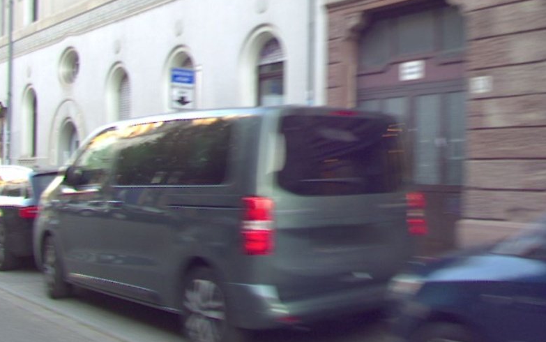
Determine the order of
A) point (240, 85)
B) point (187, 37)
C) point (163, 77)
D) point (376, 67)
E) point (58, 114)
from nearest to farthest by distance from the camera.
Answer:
point (376, 67) < point (240, 85) < point (187, 37) < point (163, 77) < point (58, 114)

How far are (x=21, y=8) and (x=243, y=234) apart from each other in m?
19.8

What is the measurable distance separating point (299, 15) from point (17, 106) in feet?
46.4

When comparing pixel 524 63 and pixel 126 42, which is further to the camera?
pixel 126 42

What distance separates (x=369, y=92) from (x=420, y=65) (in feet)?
3.33

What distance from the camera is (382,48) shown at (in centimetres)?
1058

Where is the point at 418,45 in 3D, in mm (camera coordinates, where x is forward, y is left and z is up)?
(11095, -2381, 1981)

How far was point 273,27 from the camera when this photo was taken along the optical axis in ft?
38.7

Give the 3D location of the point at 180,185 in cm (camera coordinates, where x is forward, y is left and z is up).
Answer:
(561, 70, -11)

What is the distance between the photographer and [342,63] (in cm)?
1006

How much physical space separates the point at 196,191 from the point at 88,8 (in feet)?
45.3

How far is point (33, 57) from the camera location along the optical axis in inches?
846

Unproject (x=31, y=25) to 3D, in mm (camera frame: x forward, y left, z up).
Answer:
(21596, 6930, 4149)

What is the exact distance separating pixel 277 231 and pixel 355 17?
571 centimetres

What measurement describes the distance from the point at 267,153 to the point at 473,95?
13.2 ft

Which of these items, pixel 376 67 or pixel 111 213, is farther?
pixel 376 67

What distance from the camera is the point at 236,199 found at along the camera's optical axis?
4.98 meters

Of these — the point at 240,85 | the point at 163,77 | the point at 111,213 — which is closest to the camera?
the point at 111,213

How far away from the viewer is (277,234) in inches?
192

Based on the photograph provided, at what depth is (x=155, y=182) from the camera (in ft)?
19.6

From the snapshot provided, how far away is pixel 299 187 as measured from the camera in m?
5.11

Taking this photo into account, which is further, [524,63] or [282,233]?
[524,63]

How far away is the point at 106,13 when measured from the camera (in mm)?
17243
